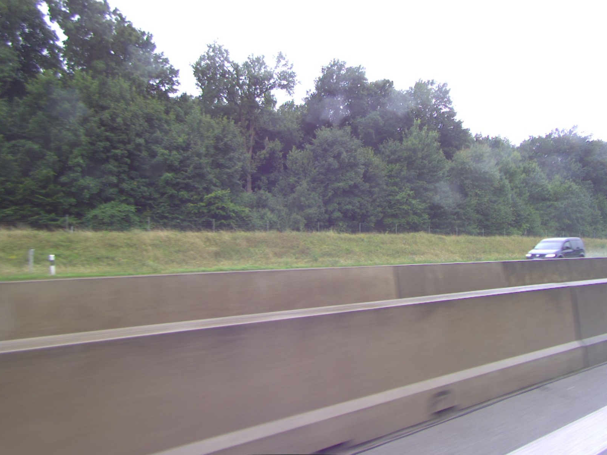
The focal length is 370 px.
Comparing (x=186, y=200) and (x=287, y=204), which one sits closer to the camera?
(x=186, y=200)

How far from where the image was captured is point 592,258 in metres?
11.3

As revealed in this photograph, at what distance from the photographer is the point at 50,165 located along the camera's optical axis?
1210 inches

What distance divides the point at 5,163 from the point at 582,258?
1493 inches

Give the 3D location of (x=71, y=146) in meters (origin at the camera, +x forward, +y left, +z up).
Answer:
(32.11, 20.16, 6.76)

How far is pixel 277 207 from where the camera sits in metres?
44.5

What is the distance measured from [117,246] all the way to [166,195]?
13.2 m

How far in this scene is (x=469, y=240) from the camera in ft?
143

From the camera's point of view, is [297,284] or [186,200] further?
[186,200]

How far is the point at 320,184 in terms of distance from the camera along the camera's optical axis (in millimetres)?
47462

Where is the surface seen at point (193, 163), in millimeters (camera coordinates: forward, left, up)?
(37032, 10979, 6149)

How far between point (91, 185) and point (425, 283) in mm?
32776

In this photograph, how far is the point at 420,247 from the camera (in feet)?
120

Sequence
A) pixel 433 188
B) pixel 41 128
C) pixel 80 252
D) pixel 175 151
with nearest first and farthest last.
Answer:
1. pixel 80 252
2. pixel 41 128
3. pixel 175 151
4. pixel 433 188

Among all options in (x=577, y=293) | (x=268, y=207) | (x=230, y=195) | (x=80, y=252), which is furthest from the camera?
(x=268, y=207)

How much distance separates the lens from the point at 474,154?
5959 cm

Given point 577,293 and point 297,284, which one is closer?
point 577,293

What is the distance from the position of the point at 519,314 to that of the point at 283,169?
60.3 m

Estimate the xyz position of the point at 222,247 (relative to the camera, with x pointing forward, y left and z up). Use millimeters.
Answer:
(26694, 5786, -1368)

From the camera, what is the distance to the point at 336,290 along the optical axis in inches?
246

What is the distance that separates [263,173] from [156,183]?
2604cm

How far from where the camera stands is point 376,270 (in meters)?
6.74

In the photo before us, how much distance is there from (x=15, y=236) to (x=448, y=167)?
5830 cm
